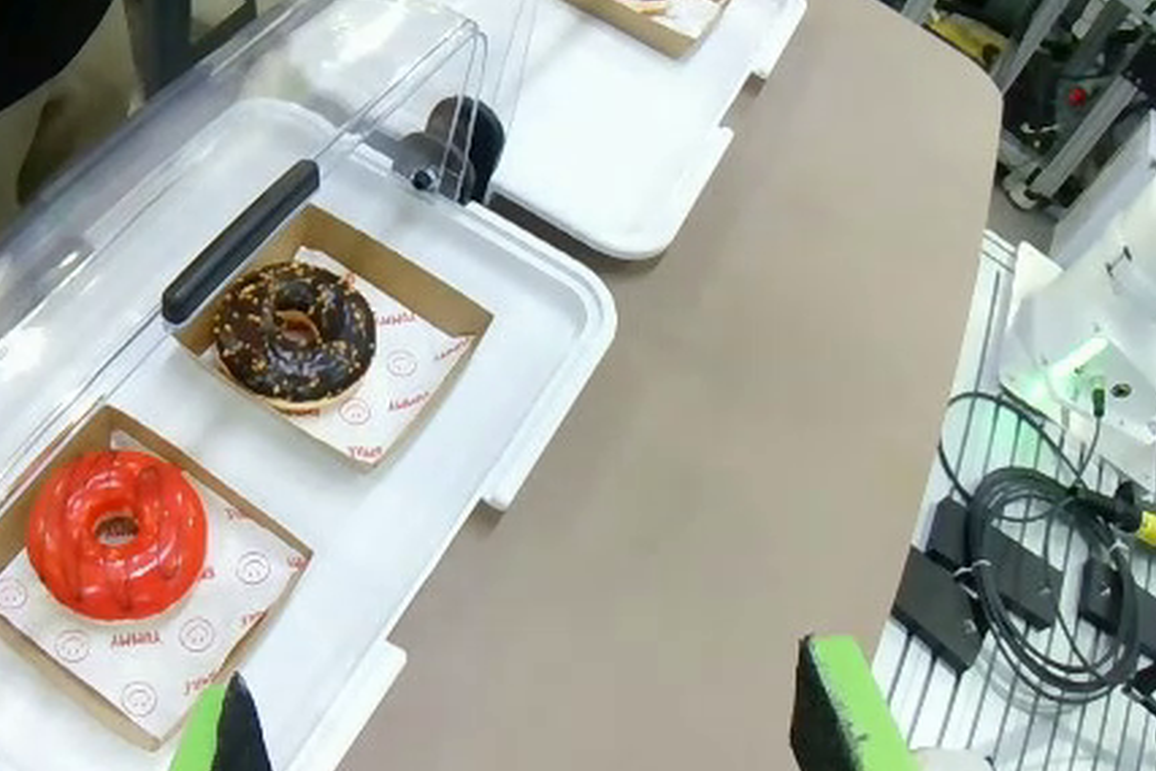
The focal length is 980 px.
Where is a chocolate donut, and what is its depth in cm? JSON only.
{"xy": [293, 328], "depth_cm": 55.2}
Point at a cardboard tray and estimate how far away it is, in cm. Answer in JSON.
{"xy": [426, 293], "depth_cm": 59.4}
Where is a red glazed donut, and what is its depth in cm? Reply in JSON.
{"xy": [106, 577], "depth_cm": 45.1}
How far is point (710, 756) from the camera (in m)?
0.500
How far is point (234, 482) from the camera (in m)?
0.525
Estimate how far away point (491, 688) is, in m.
0.500
